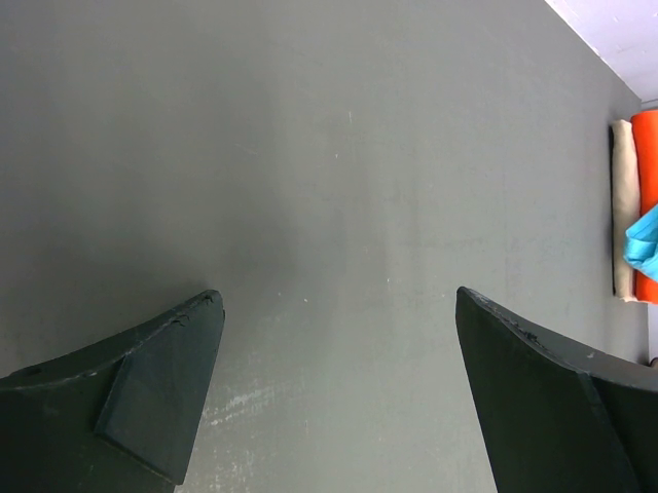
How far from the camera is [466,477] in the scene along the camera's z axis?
0.903 feet

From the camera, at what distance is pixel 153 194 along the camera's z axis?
0.462ft

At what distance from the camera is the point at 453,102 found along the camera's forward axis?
273 mm

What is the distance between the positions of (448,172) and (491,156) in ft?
0.21

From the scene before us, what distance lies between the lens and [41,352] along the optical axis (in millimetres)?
118

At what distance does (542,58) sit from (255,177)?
349mm

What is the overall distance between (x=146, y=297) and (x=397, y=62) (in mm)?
187

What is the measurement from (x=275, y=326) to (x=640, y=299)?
1.777 ft

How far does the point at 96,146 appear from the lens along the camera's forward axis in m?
0.13

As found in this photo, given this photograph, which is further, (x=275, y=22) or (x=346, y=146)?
(x=346, y=146)

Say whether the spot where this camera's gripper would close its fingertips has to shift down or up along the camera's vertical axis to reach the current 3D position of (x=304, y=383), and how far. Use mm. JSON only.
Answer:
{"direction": "down", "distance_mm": 43}

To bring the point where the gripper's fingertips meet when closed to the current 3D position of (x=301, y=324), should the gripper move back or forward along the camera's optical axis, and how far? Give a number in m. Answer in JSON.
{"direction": "forward", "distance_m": 0.034}

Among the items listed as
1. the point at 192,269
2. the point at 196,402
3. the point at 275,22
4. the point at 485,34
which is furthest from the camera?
the point at 485,34

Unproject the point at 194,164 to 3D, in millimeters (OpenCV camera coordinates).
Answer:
(-53, -31, 151)

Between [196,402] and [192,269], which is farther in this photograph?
[192,269]

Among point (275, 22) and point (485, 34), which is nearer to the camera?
point (275, 22)

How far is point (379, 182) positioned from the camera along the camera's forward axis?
0.724 feet

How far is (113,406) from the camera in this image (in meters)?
0.08

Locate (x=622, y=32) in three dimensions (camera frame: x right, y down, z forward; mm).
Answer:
(329, -245, 454)

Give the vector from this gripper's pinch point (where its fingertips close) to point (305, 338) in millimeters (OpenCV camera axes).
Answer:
(-14, 23, 35)

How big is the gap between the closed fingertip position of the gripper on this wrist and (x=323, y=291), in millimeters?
43

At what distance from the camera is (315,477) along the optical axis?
187mm

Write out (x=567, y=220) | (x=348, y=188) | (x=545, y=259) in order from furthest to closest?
(x=567, y=220)
(x=545, y=259)
(x=348, y=188)

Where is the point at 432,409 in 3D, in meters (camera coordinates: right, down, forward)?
(0.061, 0.101, 0.249)

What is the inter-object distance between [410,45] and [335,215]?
12.4 centimetres

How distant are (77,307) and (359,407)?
0.458 ft

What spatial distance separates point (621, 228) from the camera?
51.9 centimetres
